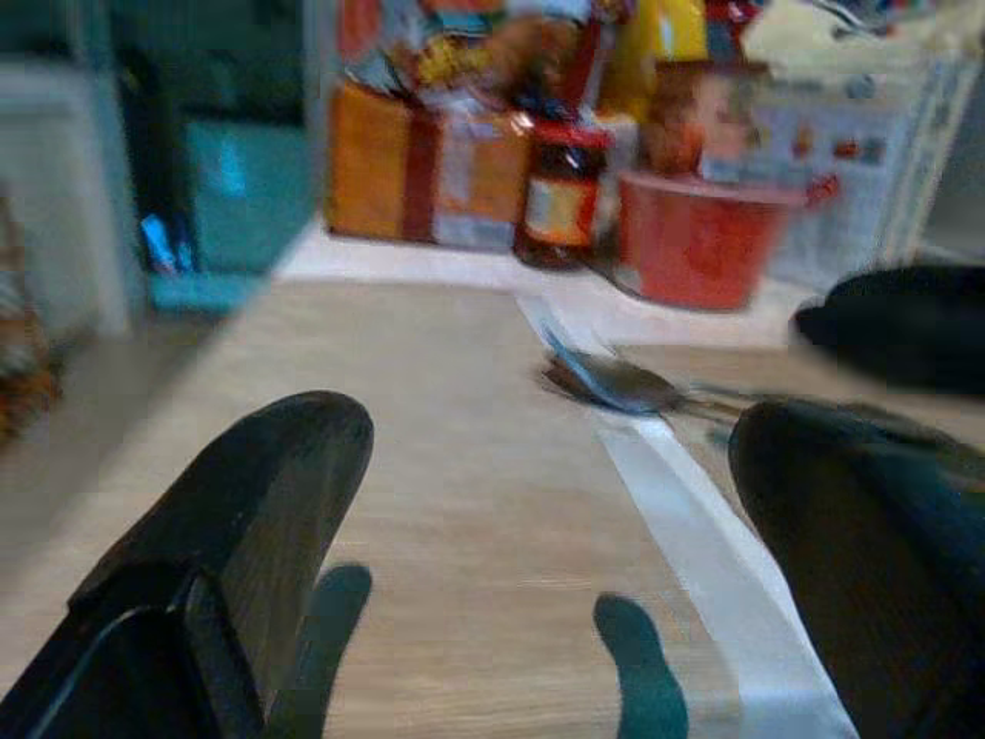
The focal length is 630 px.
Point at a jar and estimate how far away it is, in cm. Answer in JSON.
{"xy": [570, 150], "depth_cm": 45.4}
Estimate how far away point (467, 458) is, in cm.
23.3
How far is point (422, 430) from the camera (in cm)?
24.9
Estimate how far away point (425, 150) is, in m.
0.486
